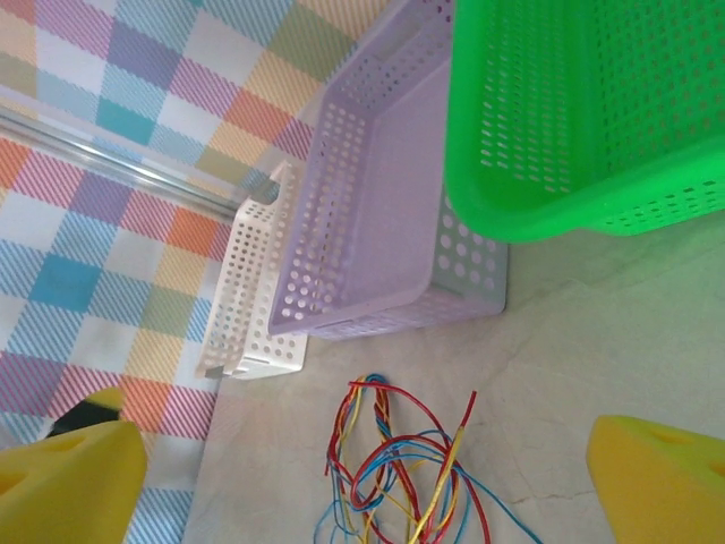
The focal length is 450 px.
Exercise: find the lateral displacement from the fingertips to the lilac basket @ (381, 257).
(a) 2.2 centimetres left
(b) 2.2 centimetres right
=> b
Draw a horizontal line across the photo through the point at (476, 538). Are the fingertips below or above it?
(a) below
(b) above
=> b
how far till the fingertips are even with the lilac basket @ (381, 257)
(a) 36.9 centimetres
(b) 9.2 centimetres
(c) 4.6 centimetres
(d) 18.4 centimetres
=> a
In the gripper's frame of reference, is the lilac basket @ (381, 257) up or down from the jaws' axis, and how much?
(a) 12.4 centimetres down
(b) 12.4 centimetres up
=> a
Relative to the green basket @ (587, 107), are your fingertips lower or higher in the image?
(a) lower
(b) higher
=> a
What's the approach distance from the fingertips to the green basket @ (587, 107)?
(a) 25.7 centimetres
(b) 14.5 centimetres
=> a
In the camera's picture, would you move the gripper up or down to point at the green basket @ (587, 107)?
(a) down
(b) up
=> b
